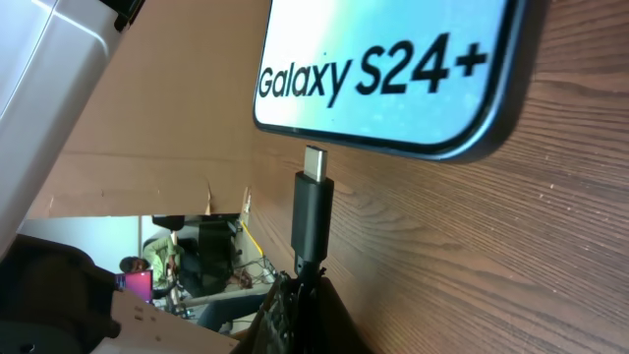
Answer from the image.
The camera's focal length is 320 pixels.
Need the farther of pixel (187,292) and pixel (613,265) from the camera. pixel (187,292)
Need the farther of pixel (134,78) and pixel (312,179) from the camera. pixel (134,78)
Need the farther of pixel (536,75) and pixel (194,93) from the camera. pixel (194,93)
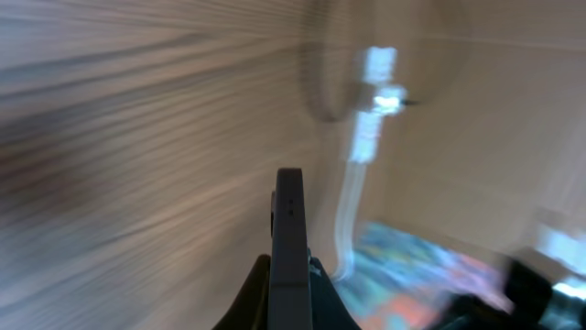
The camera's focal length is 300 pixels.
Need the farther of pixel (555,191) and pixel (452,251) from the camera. pixel (452,251)
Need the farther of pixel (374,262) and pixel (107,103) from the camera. pixel (374,262)
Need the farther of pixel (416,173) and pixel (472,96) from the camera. pixel (416,173)
